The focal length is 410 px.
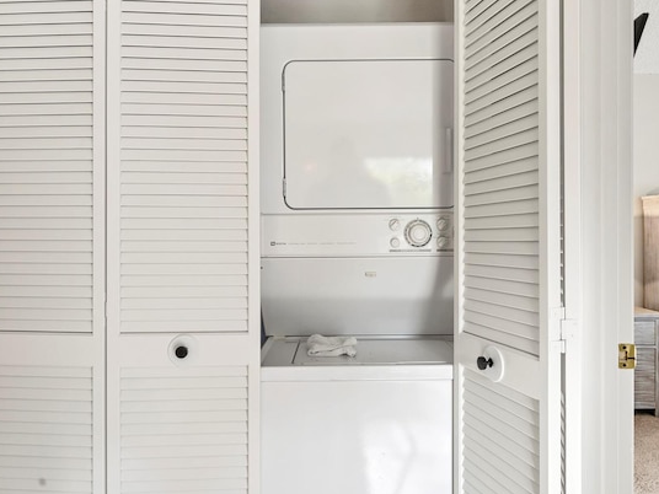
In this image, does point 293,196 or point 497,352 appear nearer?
point 497,352

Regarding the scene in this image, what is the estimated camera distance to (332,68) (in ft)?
5.21

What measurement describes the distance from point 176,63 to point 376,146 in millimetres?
759

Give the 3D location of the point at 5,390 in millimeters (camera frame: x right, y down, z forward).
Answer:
(-1076, 477, 1369)

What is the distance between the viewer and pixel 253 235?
1.35 meters

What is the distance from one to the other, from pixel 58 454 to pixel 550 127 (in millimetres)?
1782

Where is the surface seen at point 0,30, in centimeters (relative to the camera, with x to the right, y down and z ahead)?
(-109, -72, 137)

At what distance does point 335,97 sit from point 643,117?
2.15 m

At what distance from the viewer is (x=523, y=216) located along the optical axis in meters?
1.11

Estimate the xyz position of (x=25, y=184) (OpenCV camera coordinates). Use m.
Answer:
(-1.00, -0.21, 1.36)

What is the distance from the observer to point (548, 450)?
3.38ft

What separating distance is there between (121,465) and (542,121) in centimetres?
164

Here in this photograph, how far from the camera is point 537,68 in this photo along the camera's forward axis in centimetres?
104

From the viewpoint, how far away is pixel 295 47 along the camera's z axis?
1598 millimetres

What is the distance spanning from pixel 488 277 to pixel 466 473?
0.67 m

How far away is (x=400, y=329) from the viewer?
5.70ft

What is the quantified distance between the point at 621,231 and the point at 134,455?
1618 mm

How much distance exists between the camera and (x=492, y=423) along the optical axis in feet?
4.02

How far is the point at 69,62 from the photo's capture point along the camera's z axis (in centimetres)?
135

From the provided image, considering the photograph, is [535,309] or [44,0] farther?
[44,0]
